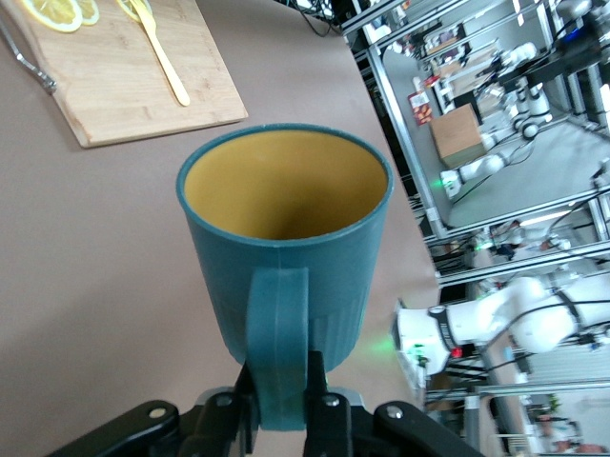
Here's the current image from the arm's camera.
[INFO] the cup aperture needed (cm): 6.6
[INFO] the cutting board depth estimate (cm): 43.3
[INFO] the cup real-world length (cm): 10.6
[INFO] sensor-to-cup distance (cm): 17.6
